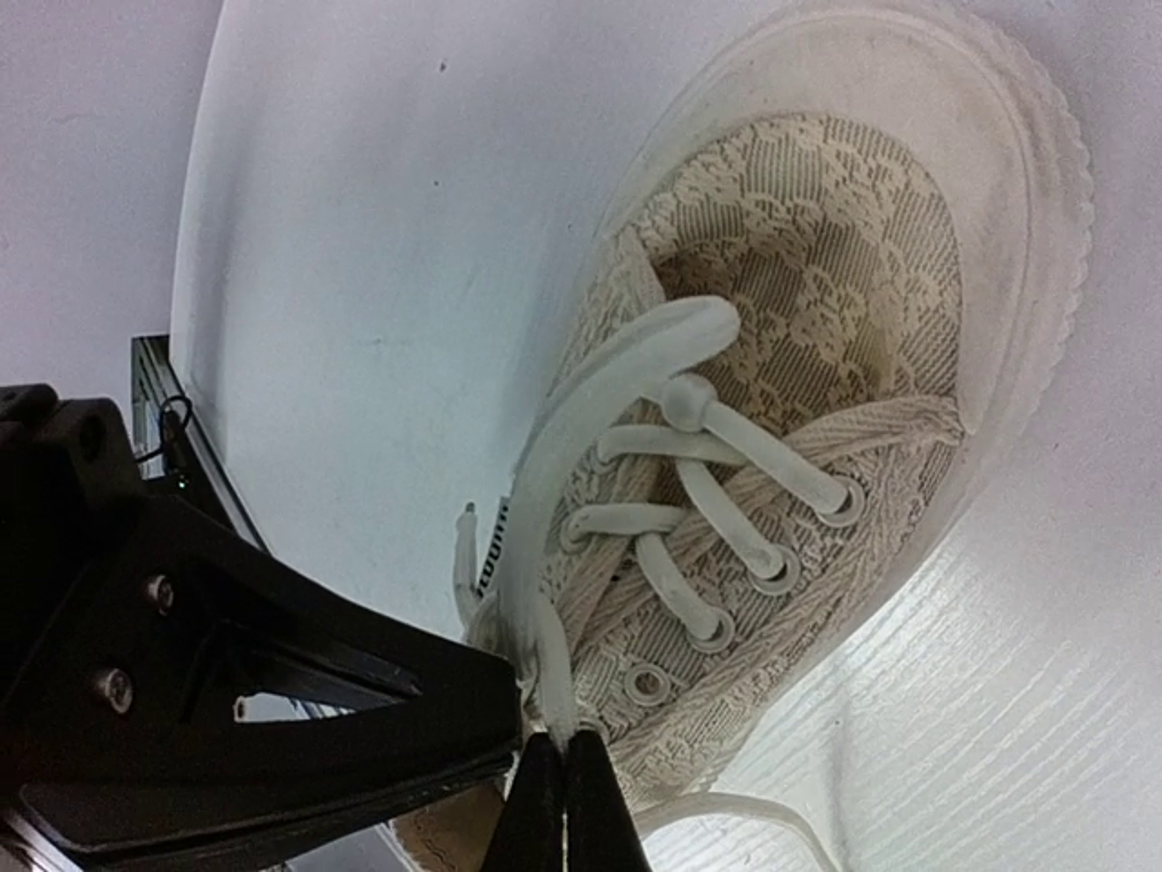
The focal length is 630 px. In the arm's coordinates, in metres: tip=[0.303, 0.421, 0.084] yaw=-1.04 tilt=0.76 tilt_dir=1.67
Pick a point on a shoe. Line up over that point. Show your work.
Shoe: pixel (832, 277)
Spot straight below the gripper: (647, 701)
Gap right in the image: about 0.021 m
Gap up in the image: about 0.077 m
Image right, in the arm's axes = (cos(yaw), sin(yaw)) = (cos(-1.04), sin(-1.04)) = (0.506, -0.862)
Image up, in the arm's axes = (-sin(yaw), cos(yaw)) = (0.862, 0.506)
Move = gap right * image right + gap up * image up = 0.021 * (0.506, -0.862) + 0.077 * (0.862, 0.506) = (0.077, 0.021) m
Target = tip + move = (0.303, 0.421) + (0.077, 0.021) = (0.380, 0.442) m
Distance to move = sqrt(0.077^2 + 0.021^2) = 0.080 m
Lined up to begin with (within 0.02 m)? 0.080 >= 0.02, so no
